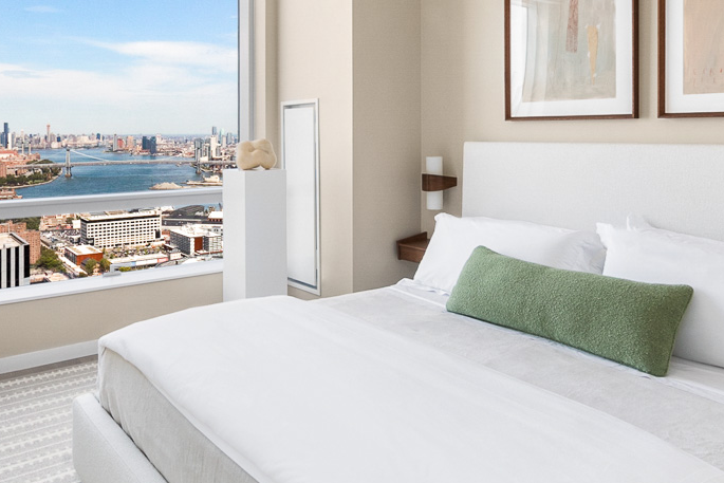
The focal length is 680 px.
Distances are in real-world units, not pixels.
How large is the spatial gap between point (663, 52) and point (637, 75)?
0.16 m

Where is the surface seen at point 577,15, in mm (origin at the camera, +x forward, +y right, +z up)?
(3192, 1019, 1089)

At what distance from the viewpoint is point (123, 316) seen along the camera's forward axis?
4.00 meters

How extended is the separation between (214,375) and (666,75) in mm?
2251

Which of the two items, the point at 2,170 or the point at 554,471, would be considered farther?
the point at 2,170

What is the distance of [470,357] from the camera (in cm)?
224

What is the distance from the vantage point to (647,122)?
3.00 metres

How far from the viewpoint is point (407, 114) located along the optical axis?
4.05 meters

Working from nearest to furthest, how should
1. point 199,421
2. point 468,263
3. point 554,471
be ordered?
point 554,471
point 199,421
point 468,263

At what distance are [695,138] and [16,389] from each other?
3.39 m

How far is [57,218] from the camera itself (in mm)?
3879

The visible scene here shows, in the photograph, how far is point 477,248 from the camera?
2824mm

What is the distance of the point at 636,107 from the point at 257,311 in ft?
6.21

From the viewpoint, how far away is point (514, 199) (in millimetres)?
3483

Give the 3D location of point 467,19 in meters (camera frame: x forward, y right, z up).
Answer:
(3.78, 0.59, 1.27)

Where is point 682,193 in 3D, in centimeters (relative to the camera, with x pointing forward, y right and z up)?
(279, 129, 21)

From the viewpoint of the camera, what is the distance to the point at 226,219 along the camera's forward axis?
13.1ft

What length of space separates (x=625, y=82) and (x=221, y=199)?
2.60m

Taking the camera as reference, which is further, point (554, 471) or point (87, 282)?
point (87, 282)

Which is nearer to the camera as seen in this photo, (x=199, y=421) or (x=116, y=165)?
(x=199, y=421)

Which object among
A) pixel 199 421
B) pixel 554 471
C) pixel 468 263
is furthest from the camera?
pixel 468 263

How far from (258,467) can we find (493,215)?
237cm

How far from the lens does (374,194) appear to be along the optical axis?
13.0 ft
